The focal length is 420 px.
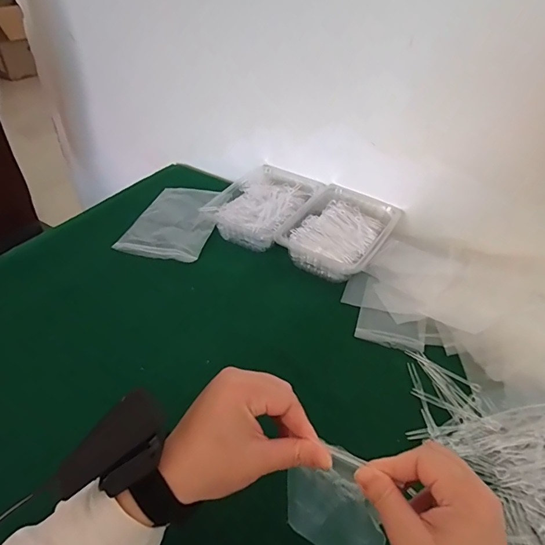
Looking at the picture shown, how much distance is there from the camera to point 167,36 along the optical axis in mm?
879

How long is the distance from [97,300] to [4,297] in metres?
0.110

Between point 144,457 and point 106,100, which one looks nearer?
point 144,457

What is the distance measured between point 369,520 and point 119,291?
0.402 meters

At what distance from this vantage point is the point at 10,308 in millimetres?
514

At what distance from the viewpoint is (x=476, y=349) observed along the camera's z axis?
47.3cm

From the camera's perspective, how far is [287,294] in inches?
21.65

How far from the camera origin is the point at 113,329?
521 mm

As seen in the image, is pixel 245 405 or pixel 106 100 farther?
pixel 106 100

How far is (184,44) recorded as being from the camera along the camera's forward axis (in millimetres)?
898

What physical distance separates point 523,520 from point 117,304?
48.1cm

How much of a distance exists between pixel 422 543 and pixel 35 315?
1.580ft

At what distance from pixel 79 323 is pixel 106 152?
630mm

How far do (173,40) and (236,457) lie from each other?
0.890 metres

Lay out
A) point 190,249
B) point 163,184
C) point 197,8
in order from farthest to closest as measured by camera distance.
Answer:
point 197,8, point 163,184, point 190,249

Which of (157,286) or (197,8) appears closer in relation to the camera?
(157,286)

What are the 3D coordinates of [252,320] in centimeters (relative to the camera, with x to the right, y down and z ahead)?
(-2.5, 6.0, 51.9)

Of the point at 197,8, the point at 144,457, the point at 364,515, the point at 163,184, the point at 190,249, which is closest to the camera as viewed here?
the point at 144,457

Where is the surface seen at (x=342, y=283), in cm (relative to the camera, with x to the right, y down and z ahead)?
(9.6, 1.6, 57.2)

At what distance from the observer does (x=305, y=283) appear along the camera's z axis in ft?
1.871

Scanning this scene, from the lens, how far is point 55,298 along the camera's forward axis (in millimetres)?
531

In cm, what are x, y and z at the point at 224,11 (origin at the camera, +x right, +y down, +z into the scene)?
(-10.3, -55.5, 88.4)

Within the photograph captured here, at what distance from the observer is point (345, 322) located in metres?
0.518
